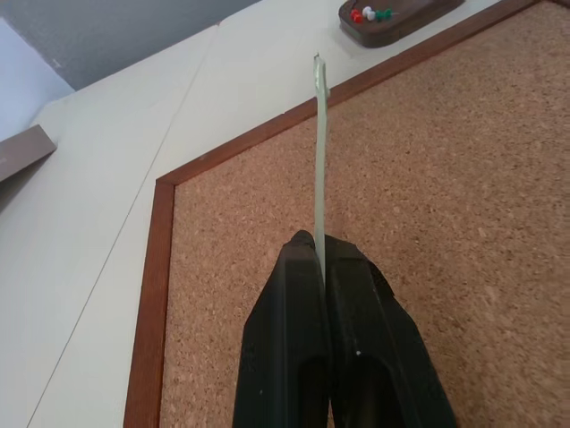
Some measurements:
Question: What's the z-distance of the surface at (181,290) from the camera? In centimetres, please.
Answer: Around 18.5 cm

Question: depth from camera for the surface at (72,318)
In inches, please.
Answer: Around 8.8 in

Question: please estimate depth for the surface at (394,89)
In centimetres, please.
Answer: Around 21.3 cm

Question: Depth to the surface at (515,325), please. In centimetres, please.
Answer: Around 11.1 cm

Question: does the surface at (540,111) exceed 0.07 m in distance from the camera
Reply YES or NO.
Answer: YES

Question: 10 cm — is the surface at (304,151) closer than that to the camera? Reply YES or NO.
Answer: NO

